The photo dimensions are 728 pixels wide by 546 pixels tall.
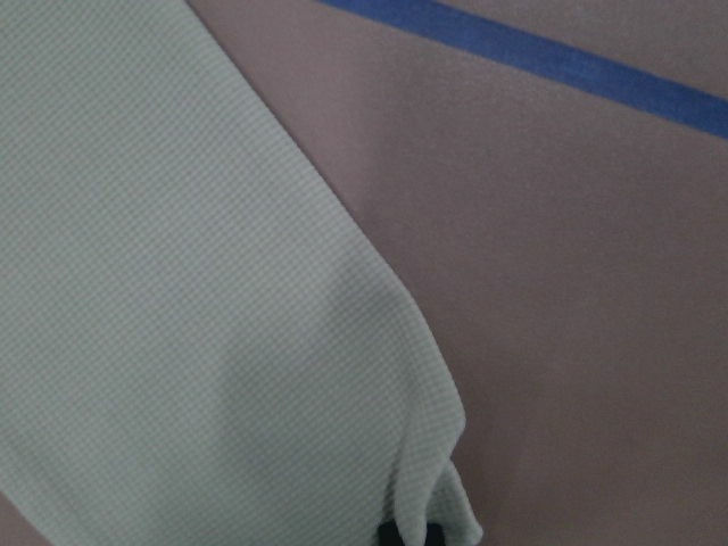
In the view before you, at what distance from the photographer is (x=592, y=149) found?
148mm

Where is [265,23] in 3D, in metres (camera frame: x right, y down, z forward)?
(-0.028, -0.071, 0.150)

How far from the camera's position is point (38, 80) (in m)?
0.153

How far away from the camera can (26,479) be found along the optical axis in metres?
0.157

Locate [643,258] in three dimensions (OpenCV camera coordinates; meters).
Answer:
(0.079, -0.004, 0.149)

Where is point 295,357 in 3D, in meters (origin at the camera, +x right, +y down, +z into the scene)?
(-0.020, 0.025, 0.151)

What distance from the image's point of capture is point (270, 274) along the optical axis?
0.497ft

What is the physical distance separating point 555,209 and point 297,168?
0.244ft

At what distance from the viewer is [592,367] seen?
0.497 feet

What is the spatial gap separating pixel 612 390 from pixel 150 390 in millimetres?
134

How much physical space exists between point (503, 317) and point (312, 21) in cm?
10.1

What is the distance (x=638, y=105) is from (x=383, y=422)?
0.114 metres

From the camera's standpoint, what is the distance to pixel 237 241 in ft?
0.500

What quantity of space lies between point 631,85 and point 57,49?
164 mm

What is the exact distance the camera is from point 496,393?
153mm

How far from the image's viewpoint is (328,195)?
15.1cm

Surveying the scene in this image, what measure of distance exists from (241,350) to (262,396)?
0.014m

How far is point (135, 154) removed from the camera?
0.153 m
